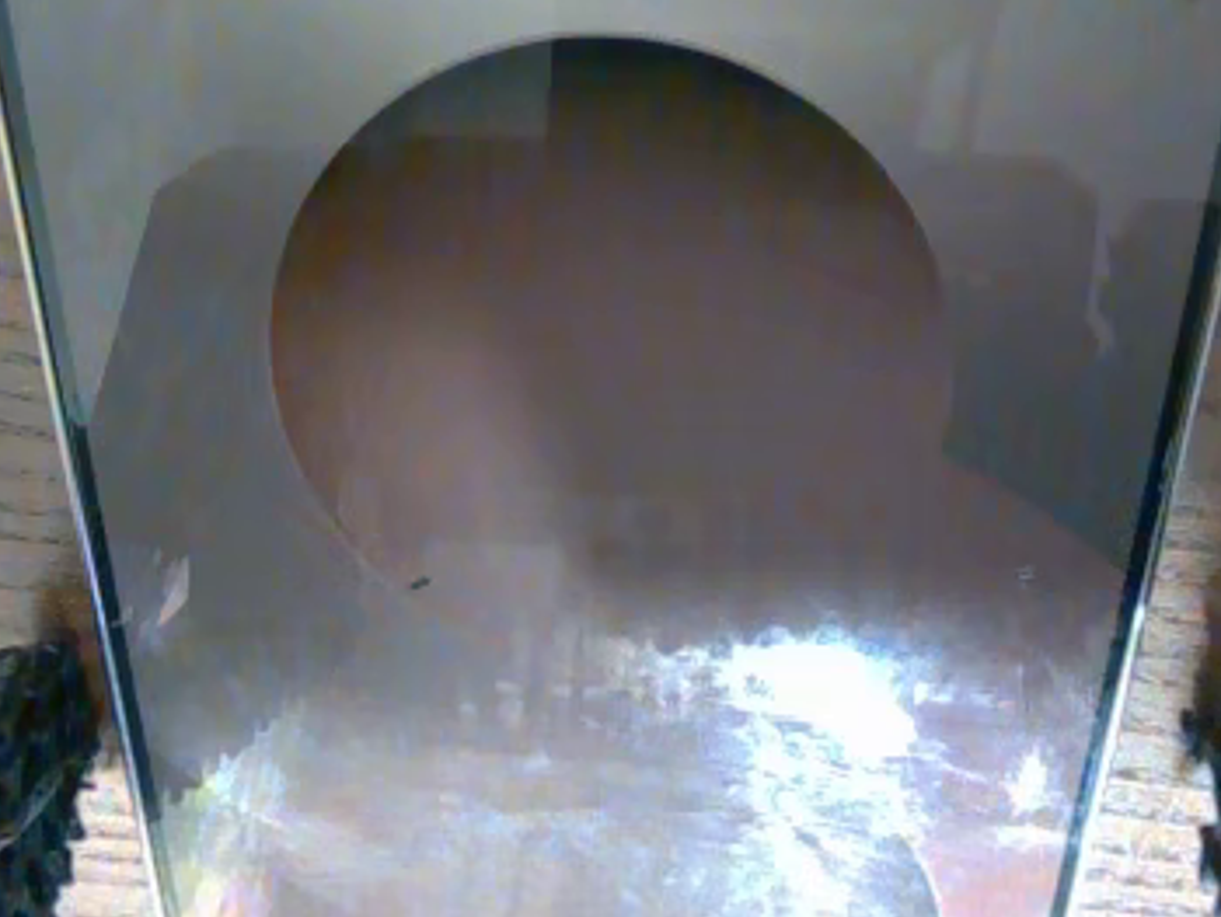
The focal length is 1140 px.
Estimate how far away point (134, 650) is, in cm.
8.7
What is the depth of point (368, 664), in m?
0.087
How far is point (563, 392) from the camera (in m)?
0.078
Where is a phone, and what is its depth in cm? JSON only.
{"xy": [629, 61], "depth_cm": 6.9}
